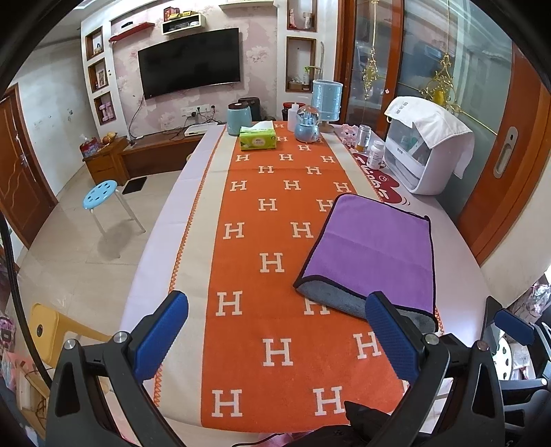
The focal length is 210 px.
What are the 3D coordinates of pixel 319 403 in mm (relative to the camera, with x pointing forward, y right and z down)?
(230, 66, 249)

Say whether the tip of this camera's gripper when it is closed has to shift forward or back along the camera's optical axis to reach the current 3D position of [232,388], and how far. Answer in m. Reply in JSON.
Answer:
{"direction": "forward", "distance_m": 0.115}

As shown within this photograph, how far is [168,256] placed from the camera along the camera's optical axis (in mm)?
410

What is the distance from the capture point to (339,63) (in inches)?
47.85

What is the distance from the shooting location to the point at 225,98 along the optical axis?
1890 millimetres

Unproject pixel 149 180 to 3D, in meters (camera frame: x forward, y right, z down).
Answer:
(1.967, -1.350, -0.573)

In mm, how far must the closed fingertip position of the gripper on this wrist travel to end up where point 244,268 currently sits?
274

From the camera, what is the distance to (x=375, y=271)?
0.386 m

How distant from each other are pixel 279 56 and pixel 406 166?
1.808 metres

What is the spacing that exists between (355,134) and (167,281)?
855mm

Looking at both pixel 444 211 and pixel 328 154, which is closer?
pixel 444 211

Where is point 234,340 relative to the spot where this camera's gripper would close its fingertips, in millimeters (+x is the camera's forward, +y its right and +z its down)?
(170, -63, 135)

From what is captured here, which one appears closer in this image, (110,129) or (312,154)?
(312,154)

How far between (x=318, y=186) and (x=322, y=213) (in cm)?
11.4

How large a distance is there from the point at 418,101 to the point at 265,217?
0.627m

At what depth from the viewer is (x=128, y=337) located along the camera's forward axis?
0.060 meters

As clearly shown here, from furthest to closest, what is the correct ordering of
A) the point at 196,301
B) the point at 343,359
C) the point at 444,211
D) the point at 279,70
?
1. the point at 279,70
2. the point at 444,211
3. the point at 196,301
4. the point at 343,359

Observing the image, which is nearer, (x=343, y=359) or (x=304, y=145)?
(x=343, y=359)

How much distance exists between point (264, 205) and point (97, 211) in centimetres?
219.1

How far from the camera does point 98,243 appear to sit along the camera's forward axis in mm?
1382

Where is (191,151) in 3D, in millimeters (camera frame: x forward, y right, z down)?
(1900, -829, -815)

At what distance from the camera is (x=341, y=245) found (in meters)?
0.430

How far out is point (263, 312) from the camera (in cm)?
33.6

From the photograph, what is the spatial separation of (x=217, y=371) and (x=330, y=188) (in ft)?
1.708

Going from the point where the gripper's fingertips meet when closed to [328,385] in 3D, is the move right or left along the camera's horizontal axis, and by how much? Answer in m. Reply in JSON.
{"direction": "right", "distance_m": 0.081}

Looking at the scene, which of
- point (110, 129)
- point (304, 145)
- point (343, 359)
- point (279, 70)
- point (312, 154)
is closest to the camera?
point (343, 359)

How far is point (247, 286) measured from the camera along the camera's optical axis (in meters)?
0.371
